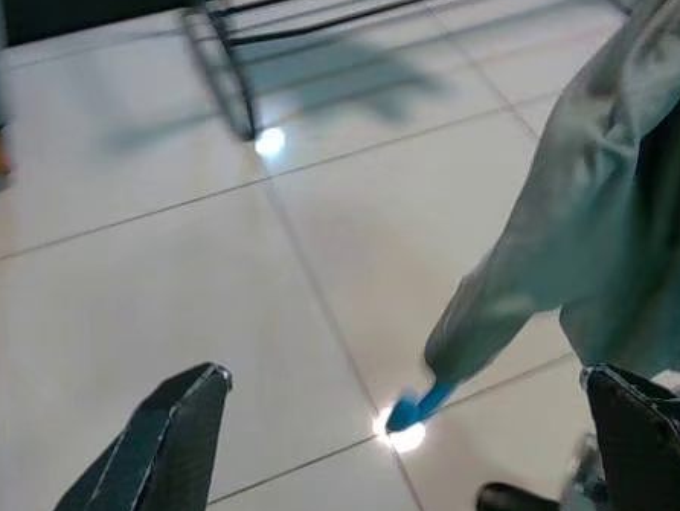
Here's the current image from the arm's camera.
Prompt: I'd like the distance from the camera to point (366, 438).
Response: 89.4 cm.

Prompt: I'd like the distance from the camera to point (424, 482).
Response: 85.6 cm.

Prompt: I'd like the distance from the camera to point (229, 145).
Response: 126.2 cm.

